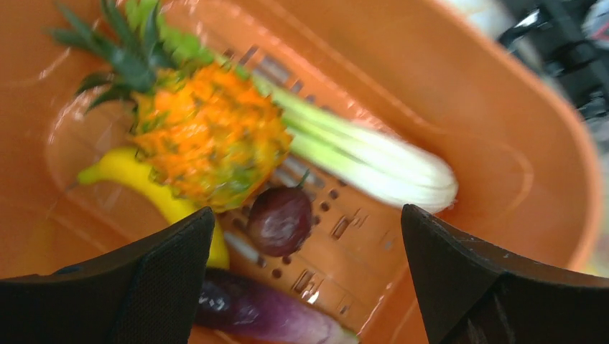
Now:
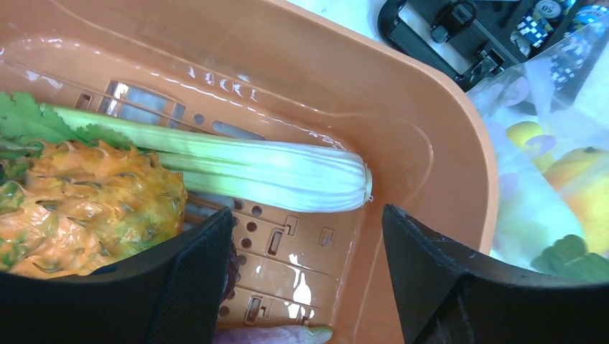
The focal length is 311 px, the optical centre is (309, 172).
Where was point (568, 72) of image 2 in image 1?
out of view
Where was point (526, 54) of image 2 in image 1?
out of view
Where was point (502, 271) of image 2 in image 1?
on the gripper
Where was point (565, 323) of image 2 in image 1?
on the gripper
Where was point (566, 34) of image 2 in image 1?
out of view
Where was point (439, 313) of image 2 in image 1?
on the gripper
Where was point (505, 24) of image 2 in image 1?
out of view
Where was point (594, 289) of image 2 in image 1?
on the gripper
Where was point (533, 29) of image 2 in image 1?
out of view
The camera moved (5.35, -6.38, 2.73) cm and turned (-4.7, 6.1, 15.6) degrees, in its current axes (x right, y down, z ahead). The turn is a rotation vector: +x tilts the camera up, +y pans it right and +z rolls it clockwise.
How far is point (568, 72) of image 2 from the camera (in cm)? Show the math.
In image 1: out of view, so can't triangulate
Depth by eye ≈ 34.6 cm
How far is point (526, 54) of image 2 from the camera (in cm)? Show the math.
In image 1: out of view, so can't triangulate
Depth by eye ≈ 35.0 cm
